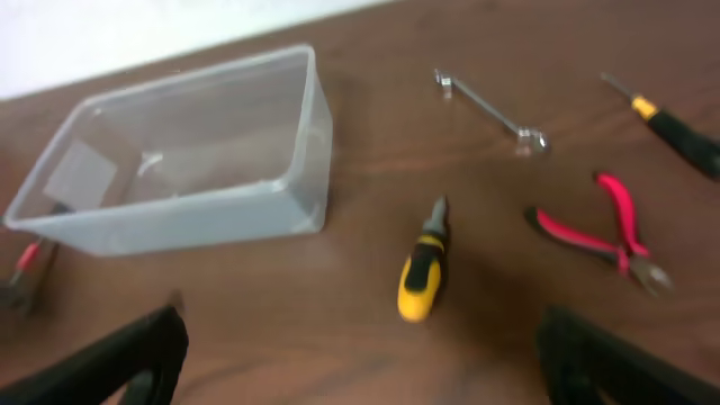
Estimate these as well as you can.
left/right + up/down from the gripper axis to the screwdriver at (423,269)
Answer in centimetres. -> Right 5.1 centimetres, down 9.6 centimetres
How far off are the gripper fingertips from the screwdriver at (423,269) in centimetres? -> 19.9 centimetres
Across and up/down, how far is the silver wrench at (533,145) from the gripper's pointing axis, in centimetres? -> Right 17.1 centimetres, down 2.7 centimetres
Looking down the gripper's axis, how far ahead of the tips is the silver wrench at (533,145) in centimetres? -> 27.5 centimetres
